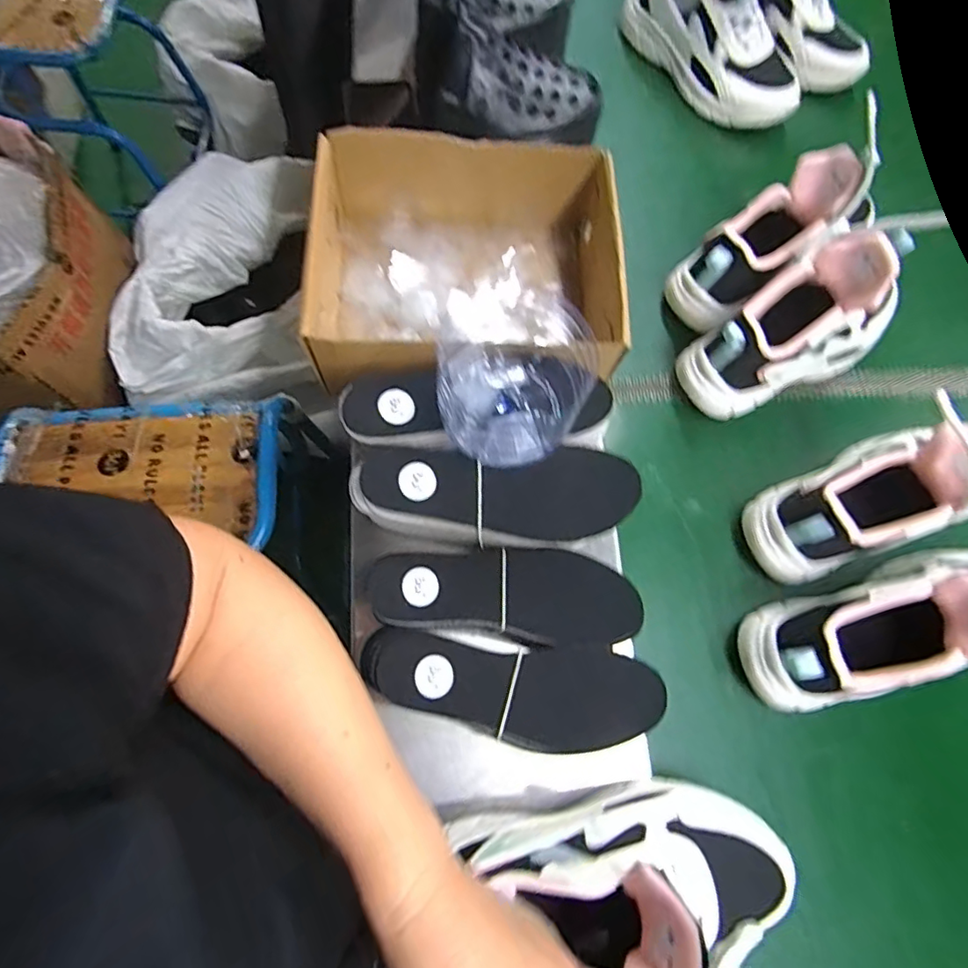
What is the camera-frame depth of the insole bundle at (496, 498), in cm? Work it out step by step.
Edge pixels: (349, 493), (640, 495)
True size parallel to the image plane: about 23.1 cm
Apparent size = sqrt((640 - 349)^2 + (495 - 493)^2) = 291 px
Focal length: about 550 px
Depth = focal length * true size / apparent size = 550 * 23.1 / 291 = 43.7 cm
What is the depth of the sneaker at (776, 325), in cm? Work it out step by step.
Edge pixels: (696, 408), (900, 256)
True size parallel to the image plane: about 25.0 cm
Apparent size = sqrt((900 - 696)^2 + (408 - 256)^2) = 254 px
Depth = focal length * true size / apparent size = 550 * 25.0 / 254 = 54.1 cm
